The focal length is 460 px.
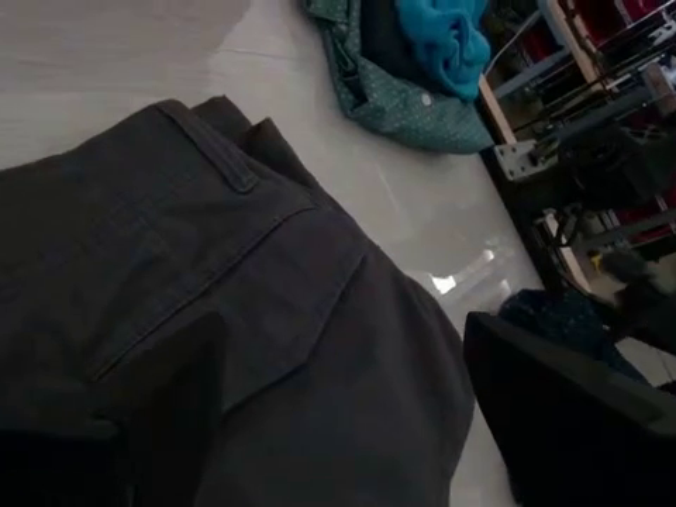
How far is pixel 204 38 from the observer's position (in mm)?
335

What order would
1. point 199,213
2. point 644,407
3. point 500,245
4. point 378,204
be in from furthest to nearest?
point 500,245 > point 378,204 > point 199,213 > point 644,407

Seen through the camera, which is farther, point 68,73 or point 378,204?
point 378,204

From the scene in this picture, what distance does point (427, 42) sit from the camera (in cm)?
44.6

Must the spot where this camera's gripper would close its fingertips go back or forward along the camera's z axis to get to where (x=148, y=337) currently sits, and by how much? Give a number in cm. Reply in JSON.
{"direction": "forward", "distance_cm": 7.8}

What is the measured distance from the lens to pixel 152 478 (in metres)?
0.07

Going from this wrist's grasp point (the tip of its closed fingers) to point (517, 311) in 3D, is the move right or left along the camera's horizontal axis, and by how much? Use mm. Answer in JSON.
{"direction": "right", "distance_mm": 186}

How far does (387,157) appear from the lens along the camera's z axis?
458 millimetres

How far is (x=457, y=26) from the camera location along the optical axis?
444 millimetres

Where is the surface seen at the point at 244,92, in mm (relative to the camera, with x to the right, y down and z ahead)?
(-71, -122, 343)

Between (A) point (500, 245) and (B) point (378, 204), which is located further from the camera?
(A) point (500, 245)

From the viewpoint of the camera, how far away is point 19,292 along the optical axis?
16.7cm

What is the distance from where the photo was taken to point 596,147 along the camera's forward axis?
1.830 feet

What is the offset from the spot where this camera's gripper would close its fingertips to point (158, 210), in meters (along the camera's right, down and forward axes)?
(-0.093, -0.041, 0.110)

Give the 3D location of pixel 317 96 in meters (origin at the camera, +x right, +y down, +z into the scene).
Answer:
(-0.019, -0.141, 0.410)

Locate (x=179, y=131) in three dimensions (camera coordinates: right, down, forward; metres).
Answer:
(-0.086, -0.066, 0.244)

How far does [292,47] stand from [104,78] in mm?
195

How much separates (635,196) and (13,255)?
59.3cm

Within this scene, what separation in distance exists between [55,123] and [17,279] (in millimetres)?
104

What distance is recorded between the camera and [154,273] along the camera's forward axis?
20.4 cm

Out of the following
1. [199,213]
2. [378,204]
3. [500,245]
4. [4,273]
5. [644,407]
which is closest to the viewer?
[644,407]

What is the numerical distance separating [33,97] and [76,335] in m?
0.14

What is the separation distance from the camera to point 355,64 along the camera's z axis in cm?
41.8

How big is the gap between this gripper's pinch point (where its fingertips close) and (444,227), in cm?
39.3

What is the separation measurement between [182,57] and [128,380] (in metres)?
0.30

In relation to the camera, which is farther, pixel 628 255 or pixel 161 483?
pixel 628 255

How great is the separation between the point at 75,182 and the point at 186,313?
79mm
